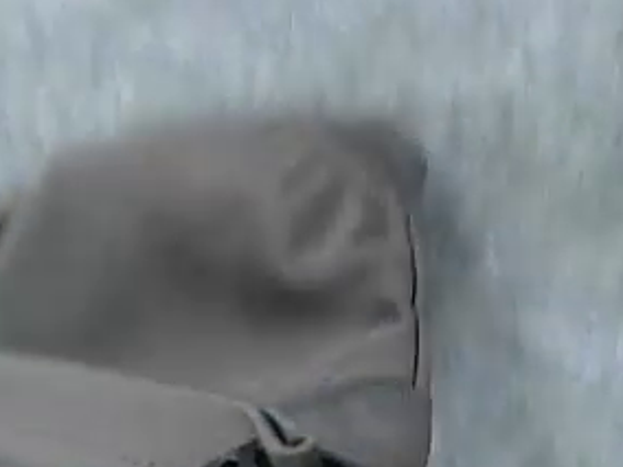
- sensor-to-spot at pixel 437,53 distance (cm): 27.4
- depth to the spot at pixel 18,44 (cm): 28.7
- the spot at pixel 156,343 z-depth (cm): 24.1
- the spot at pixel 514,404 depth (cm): 26.9
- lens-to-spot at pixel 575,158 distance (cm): 26.9
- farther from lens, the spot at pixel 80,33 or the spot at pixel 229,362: spot at pixel 80,33
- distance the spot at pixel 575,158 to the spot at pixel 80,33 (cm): 14.1
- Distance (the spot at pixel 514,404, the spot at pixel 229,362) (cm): 8.4
